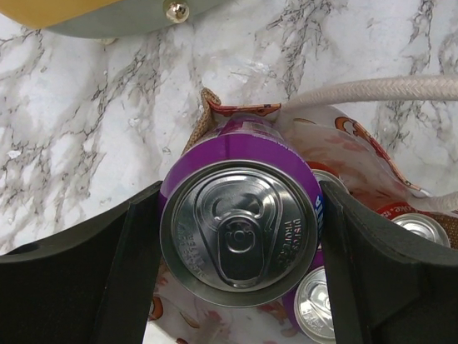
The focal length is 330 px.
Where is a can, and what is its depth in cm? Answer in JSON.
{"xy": [241, 201], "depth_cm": 10.9}
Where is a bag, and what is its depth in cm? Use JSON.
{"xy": [329, 139], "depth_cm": 23.7}
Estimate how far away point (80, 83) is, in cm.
33.5
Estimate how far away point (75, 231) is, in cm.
9.0
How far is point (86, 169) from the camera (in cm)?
32.8
